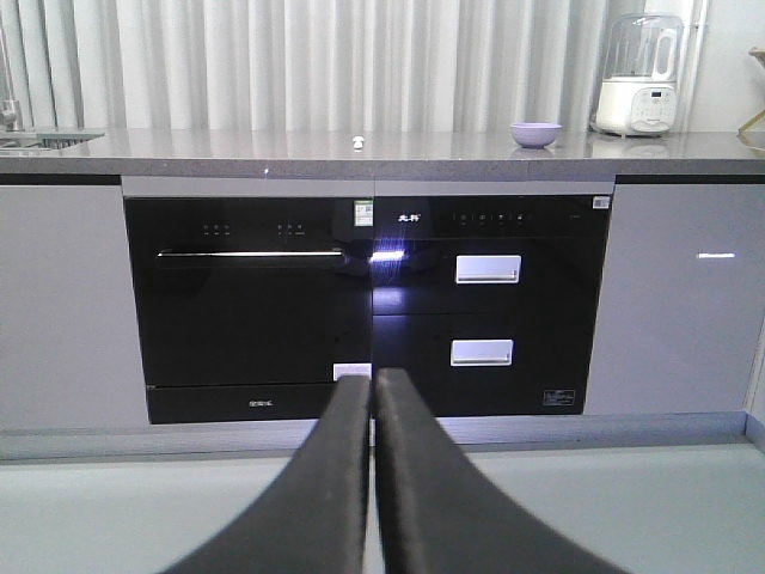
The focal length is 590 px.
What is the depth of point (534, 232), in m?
1.468
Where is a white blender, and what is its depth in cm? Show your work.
Pixel: (638, 95)
Edges: (604, 71), (676, 77)
Apparent span = sqrt((676 - 604)**2 + (77 - 71)**2) = 72 px
True span ~ 21.5 cm
Distance from the camera = focal length * true span / apparent span = 590 * 21.5 / 72 = 176.2 cm
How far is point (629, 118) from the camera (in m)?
1.798
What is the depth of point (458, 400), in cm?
161.6
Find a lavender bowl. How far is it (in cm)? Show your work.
Pixel: (530, 134)
Edges: (513, 135), (557, 135)
Apparent span = 557 - 513 = 44 px
True span ~ 11.1 cm
Distance from the camera = focal length * true span / apparent span = 590 * 11.1 / 44 = 148.8 cm
